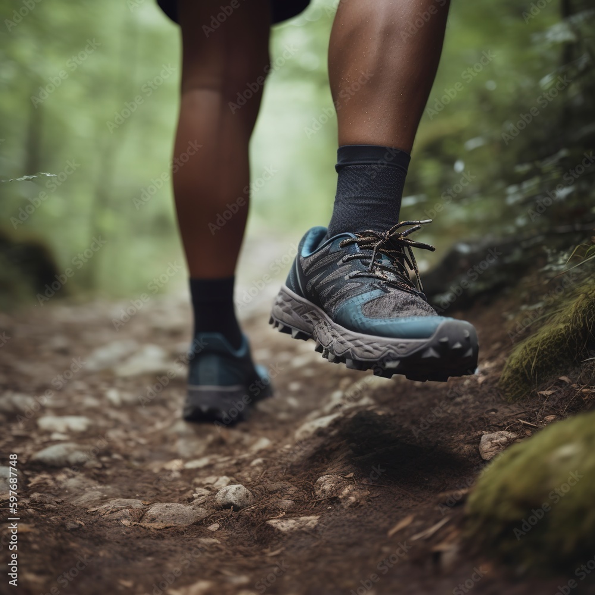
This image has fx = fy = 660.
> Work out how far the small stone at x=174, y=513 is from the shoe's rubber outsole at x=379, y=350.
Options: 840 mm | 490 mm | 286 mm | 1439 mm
286 mm
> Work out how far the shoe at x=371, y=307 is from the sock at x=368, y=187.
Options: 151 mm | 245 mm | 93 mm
151 mm
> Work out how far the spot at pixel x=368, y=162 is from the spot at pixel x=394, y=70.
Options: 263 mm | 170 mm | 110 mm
110 mm
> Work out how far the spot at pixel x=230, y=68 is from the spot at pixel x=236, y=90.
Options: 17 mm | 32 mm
32 mm
